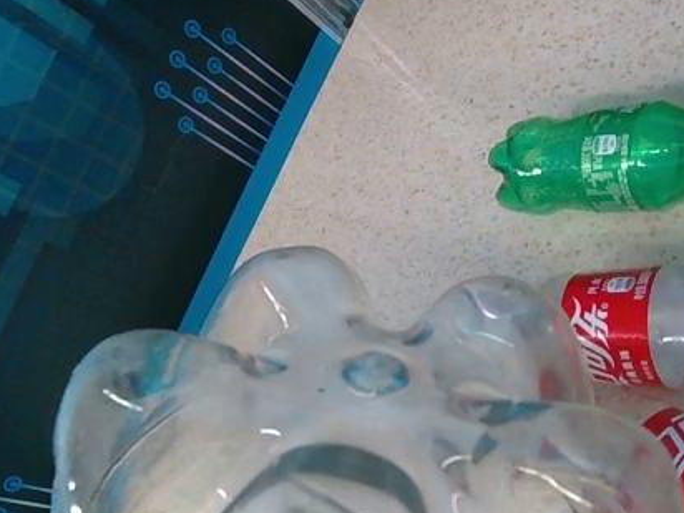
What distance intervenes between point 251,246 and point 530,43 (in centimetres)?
34.1

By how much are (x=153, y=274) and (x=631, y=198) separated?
20.88 inches

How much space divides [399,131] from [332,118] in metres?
0.113

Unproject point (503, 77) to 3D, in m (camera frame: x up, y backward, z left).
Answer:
(0.143, -0.530, -0.130)

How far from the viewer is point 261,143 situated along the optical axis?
0.786 meters

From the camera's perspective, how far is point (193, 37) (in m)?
0.719

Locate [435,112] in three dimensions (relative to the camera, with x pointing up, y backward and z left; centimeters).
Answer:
(12.4, -57.3, -8.1)

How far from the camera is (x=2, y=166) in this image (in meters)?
0.629

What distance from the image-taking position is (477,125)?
1.735ft

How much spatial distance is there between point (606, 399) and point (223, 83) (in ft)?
1.825

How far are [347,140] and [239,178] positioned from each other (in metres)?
0.177

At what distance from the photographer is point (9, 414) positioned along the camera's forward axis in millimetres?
665

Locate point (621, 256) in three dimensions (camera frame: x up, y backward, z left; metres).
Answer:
(0.000, -0.388, -0.169)

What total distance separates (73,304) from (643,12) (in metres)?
0.586

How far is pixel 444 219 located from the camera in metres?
0.510

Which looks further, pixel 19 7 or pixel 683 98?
pixel 19 7

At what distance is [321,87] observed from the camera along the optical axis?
2.406 feet

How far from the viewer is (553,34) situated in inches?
20.13

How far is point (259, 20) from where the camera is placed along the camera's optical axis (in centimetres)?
76.0

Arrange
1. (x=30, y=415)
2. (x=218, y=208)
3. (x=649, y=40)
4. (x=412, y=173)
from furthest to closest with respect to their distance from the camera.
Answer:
(x=218, y=208), (x=30, y=415), (x=412, y=173), (x=649, y=40)

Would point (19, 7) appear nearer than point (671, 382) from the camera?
No

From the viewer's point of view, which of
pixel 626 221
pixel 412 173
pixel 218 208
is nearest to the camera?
pixel 626 221
